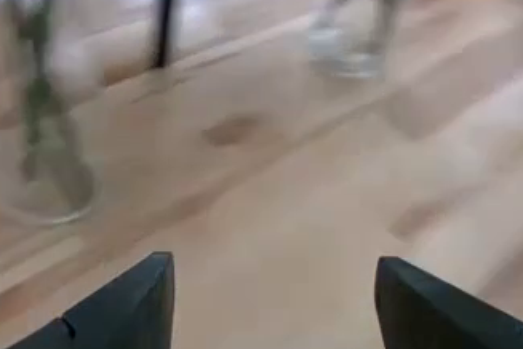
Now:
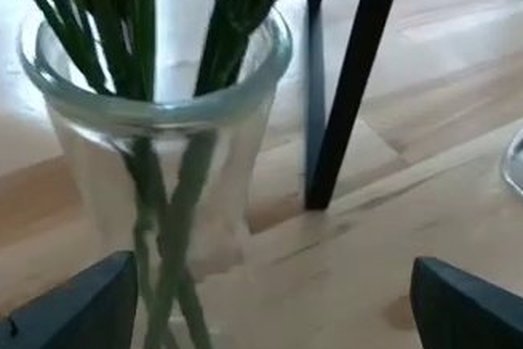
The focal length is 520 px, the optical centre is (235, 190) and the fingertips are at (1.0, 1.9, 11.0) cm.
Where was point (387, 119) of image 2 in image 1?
[219, 5]
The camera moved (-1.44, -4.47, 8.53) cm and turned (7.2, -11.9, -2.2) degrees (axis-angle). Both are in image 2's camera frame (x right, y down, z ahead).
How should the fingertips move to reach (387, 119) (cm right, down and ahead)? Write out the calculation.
Match in image 1: (219, 5)
Lens distortion: small
Without the rotation = (219, 5) rotated by (-7.2, 11.9, 2.2) degrees = (333, 75)
Parallax in x = 333 − 387 = -54 px
Pixels from centre = 333 − 235 = 98 px
Depth = (focal length × move right − pixels from centre × move ahead) ÷ parallax = (520 × (-1.44) − 98 × 8.53) ÷ (-54) = (-748.8 − 835.94) ÷ (-54) = -1584.74 ÷ (-54) = 29.3 cm
Right of the camera = (x − centre x) × depth ÷ focal length = (387 − 235) × 29.3 ÷ 520 = 8.6 cm
Down from the camera = (y − centre y) × depth ÷ focal length = (119 − 190) × 29.3 ÷ 520 = -4.0 cm
From the fingertips = (right, down, depth) − fingertips = (8.6, -4.0, 29.3) − (1.0, 1.9, 11.0) = (7.6, -5.9, 18.3) cm
If I closed now, would that point be between the fingertips? no
